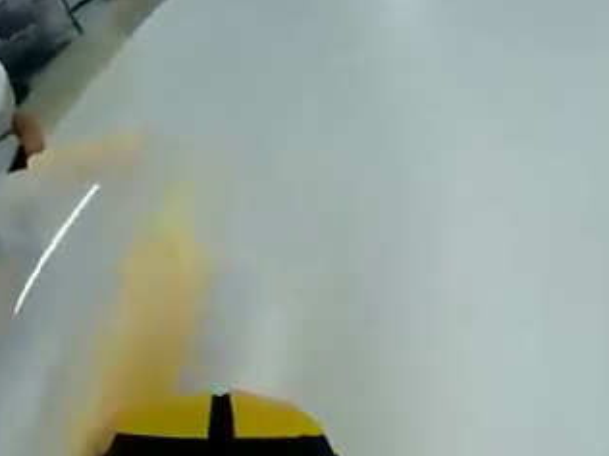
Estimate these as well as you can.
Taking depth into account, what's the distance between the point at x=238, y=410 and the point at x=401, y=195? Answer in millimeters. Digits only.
148

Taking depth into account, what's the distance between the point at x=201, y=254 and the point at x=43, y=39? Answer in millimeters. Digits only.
4831

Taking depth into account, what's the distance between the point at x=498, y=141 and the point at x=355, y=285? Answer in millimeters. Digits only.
126

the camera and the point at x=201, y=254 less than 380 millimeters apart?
yes

